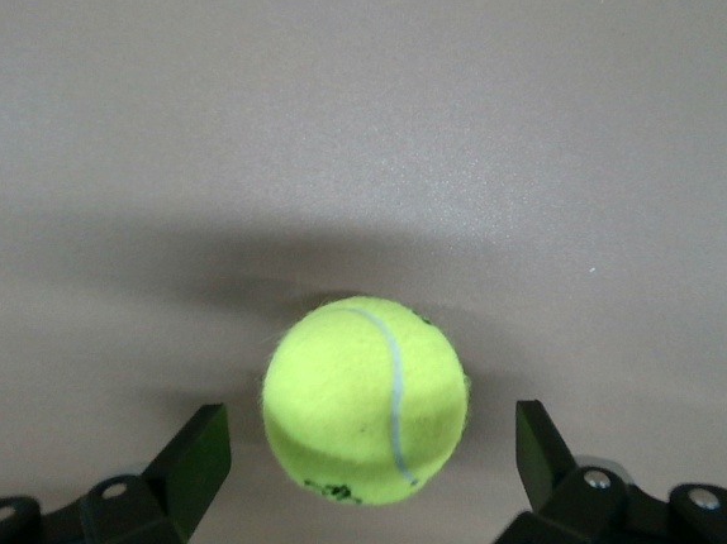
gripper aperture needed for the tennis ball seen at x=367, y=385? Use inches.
2.6
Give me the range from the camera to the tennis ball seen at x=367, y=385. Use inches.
5.6
